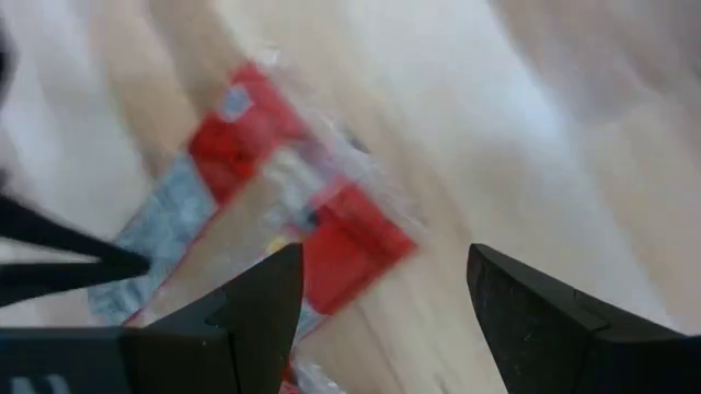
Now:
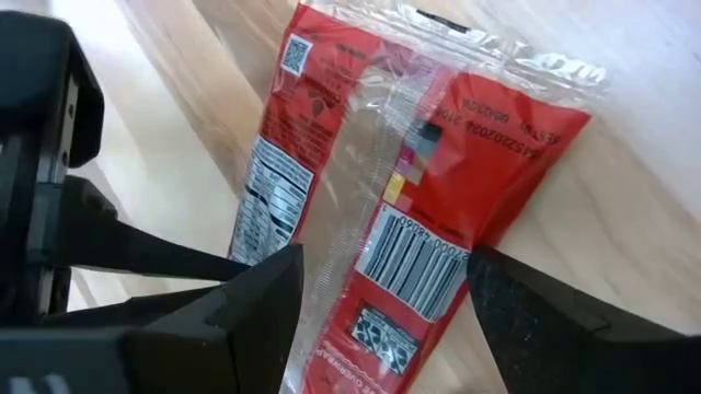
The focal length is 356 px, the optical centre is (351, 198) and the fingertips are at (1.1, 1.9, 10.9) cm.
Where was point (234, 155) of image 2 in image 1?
[156, 150]
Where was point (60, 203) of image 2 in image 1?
out of view
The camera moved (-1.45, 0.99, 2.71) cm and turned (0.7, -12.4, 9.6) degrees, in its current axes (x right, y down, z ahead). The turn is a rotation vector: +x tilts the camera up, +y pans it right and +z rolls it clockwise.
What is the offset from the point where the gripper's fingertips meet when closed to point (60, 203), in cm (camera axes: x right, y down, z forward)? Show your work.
Same point in image 1: out of view, so can't triangulate
Estimated depth ≈ 10.8 cm
Right of the camera ≈ -9.0 cm
Down from the camera ≈ 0.1 cm
Offset = (right, down, depth) − fingertips = (-9.0, 0.1, 10.8) − (1.1, 1.9, 10.9) = (-10.1, -1.8, -0.1) cm
Is that point where the fingertips would close? no
